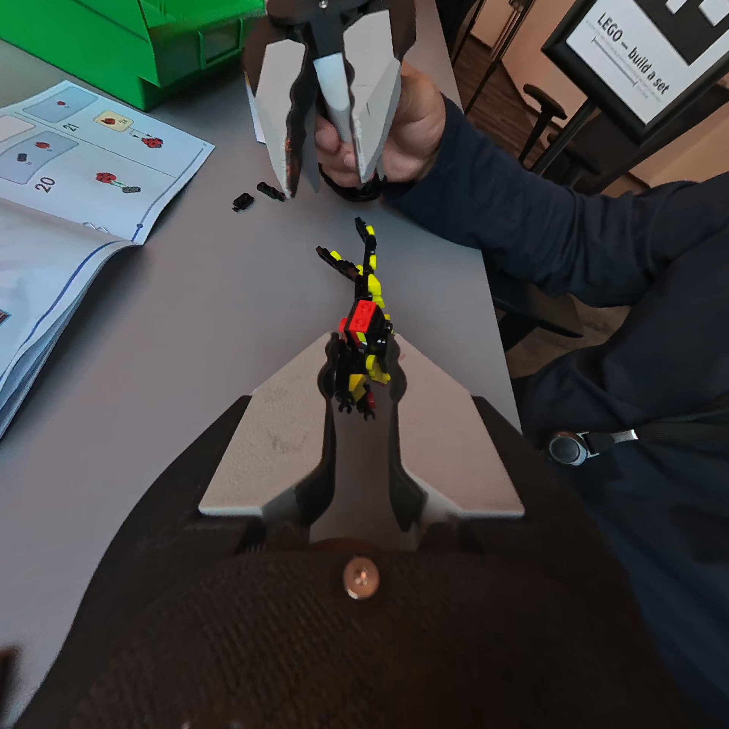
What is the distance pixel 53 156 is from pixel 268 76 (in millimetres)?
139

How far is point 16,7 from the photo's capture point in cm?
20.0

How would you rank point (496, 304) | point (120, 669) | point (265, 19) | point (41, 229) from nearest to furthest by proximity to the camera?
point (120, 669) < point (41, 229) < point (265, 19) < point (496, 304)

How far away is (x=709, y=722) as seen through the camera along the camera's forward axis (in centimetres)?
19.8

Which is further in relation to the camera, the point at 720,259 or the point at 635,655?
the point at 720,259

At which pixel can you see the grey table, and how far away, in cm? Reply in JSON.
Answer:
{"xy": [197, 355], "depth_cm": 16.3}

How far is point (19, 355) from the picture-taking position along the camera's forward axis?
0.119m

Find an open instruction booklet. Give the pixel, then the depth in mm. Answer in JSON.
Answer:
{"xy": [79, 177], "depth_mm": 182}

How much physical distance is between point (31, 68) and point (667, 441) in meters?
0.524

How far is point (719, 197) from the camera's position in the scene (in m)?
0.273

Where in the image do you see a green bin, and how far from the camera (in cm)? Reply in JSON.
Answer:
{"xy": [138, 39], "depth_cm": 20.0}

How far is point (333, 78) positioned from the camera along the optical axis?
0.190 metres

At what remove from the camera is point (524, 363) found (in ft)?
4.663

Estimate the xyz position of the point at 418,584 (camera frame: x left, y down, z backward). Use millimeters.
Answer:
(-9, 35, -49)

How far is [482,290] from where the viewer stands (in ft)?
1.008

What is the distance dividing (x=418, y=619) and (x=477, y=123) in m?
3.877

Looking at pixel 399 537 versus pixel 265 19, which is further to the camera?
pixel 265 19

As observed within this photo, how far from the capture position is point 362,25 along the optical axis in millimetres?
159

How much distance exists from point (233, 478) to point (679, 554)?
26.9 cm

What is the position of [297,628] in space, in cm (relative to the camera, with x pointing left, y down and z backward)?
(1.0, 3.8, -4.4)
